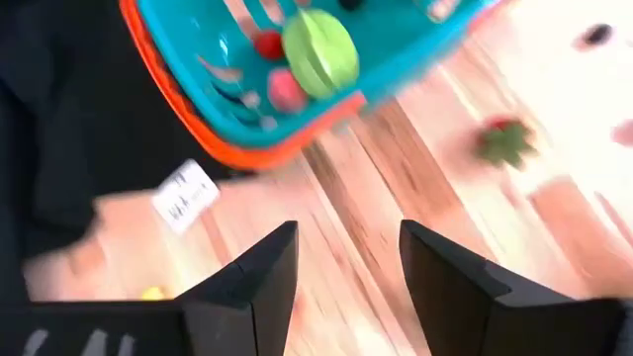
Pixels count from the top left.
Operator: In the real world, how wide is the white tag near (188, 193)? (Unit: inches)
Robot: about 1.9in
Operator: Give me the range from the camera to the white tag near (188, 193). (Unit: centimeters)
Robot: about 25.8cm
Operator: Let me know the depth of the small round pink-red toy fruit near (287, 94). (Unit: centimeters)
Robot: about 24.8cm
